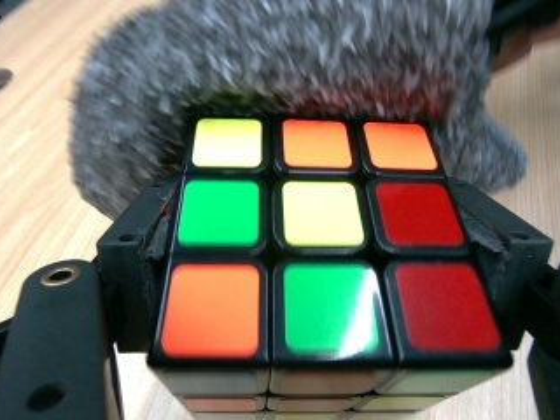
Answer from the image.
**Question:** How far from the camera would you say the scrambled puzzle cube at [319, 237] is?
**Answer:** That's 3.0 inches.

**Question:** How far from the camera would you say the cloth at [284, 79] is?
**Answer:** That's 4.0 inches.

**Question:** How far from the camera would you say the surface at [408, 398] is?
**Answer:** That's 3.0 inches.

**Question:** How far from the camera would you say the surface at [455, 289] is?
**Answer:** That's 2.7 inches.

**Question:** How far from the camera would you say the surface at [37, 62] is?
**Answer:** That's 15.2 inches.

**Question:** How far from the camera would you say the surface at [9, 151] is?
**Answer:** That's 12.1 inches.

**Question:** I'd like the distance from the camera to the surface at [284, 373].
**Answer:** I'd say 2.4 inches.

